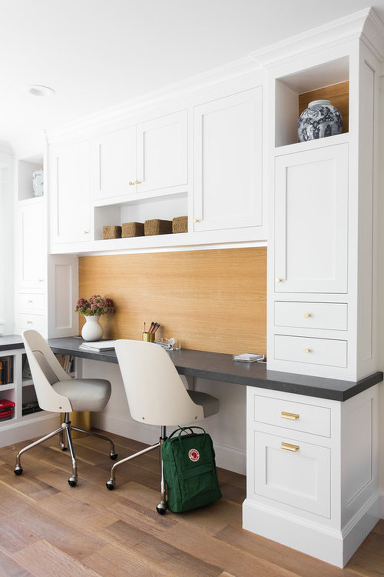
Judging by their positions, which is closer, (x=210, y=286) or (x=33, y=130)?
(x=210, y=286)

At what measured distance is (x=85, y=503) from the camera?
2.64 m

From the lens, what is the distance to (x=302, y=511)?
217 cm

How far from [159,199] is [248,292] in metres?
0.98

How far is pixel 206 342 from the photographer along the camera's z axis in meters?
3.18

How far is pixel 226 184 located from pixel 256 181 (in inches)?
8.4

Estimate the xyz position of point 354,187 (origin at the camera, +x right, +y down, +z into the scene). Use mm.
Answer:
(768, -475, 2172)

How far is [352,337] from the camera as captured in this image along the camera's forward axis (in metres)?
2.19

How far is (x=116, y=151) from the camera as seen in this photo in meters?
3.33

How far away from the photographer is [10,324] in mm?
4184

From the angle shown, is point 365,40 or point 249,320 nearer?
point 365,40

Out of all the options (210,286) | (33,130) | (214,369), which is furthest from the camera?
(33,130)

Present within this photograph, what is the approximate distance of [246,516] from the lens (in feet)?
7.71

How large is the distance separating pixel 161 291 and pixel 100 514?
61.4 inches

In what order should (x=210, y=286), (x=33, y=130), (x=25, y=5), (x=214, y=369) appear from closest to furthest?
1. (x=25, y=5)
2. (x=214, y=369)
3. (x=210, y=286)
4. (x=33, y=130)

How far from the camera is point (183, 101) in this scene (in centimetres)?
293

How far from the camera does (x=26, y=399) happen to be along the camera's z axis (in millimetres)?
3852

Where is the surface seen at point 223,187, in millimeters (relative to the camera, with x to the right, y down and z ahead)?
(186, -601, 2736)

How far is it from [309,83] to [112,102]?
54.7 inches

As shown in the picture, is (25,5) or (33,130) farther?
(33,130)

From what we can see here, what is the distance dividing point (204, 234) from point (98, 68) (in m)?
1.15

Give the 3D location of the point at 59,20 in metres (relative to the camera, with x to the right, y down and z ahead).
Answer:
(-0.63, -1.27, 2.18)

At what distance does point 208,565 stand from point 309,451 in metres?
0.68
